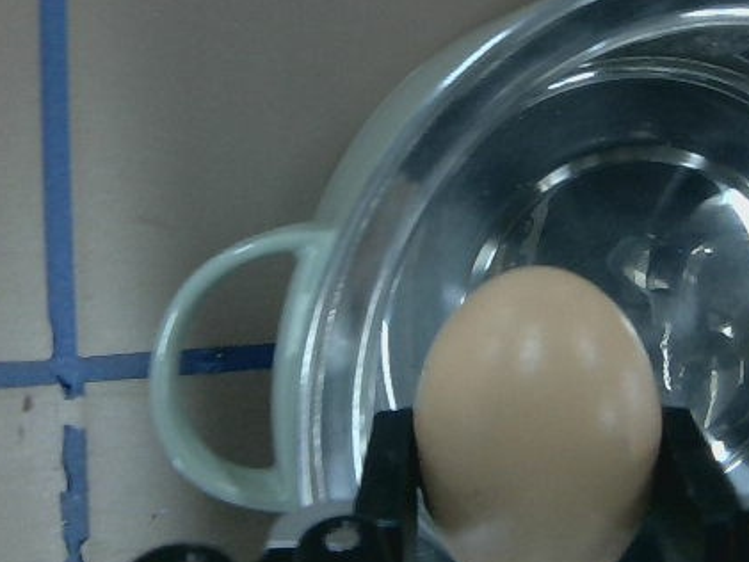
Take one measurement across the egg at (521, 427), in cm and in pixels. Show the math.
Real span ≈ 4.2 cm
Edges: (415, 427), (659, 427)
Span in the image = 659 - 415 = 244 px
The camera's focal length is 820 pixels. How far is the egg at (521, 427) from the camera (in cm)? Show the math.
Depth = focal length * real span / span in the image = 820 * 4.2 / 244 = 14.1 cm
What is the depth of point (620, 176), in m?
0.310
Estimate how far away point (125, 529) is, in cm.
31.8
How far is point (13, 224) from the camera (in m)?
0.308
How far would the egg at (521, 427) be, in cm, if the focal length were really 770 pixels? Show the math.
Depth = focal length * real span / span in the image = 770 * 4.2 / 244 = 13.3 cm
